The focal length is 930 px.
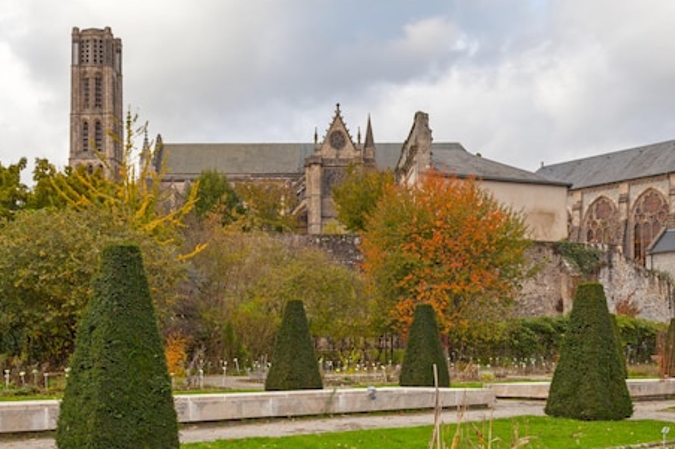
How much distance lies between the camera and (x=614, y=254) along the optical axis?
48.5 m

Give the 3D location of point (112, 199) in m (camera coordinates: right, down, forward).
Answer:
(-6.48, -0.73, 26.99)

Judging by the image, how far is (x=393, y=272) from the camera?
30.7 m

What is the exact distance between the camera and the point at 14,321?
22.2 m

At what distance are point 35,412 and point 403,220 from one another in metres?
19.8

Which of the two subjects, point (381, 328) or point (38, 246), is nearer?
point (38, 246)

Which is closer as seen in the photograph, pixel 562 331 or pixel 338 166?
pixel 562 331

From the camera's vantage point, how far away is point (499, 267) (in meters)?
31.9

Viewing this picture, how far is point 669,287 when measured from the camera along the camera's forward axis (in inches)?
1875

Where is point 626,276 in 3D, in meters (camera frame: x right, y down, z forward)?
(15.07, 2.73, 48.02)

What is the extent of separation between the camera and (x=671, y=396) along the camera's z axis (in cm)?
2197

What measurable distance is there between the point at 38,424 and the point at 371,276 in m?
19.6

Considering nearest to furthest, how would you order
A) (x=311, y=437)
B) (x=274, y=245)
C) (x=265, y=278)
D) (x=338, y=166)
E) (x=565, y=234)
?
1. (x=311, y=437)
2. (x=265, y=278)
3. (x=274, y=245)
4. (x=565, y=234)
5. (x=338, y=166)

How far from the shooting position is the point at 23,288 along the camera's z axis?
22394 millimetres

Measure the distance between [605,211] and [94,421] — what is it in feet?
215

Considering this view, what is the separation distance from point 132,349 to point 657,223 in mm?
61439

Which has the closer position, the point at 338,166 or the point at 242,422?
the point at 242,422

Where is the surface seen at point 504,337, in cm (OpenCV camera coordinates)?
(606, 413, 3368)

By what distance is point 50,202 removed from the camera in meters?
35.5

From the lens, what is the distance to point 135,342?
10137 millimetres

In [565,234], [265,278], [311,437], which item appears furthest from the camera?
[565,234]

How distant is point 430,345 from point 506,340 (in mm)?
15624

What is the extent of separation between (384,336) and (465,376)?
17.3ft
